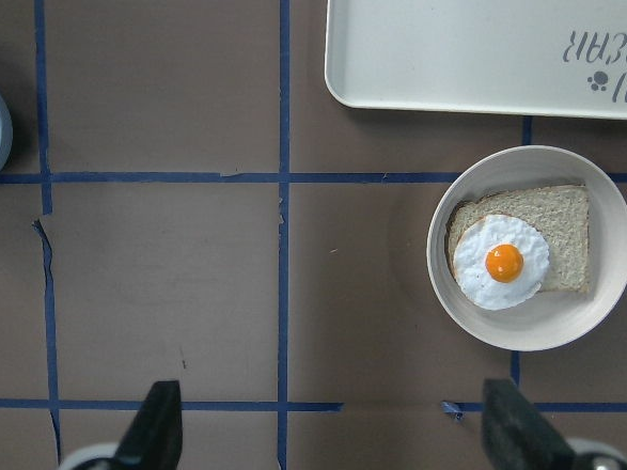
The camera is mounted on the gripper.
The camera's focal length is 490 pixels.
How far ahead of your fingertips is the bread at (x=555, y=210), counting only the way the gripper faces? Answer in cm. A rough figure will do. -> 32 centimetres
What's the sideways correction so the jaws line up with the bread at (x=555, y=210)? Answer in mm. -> right by 245 millimetres
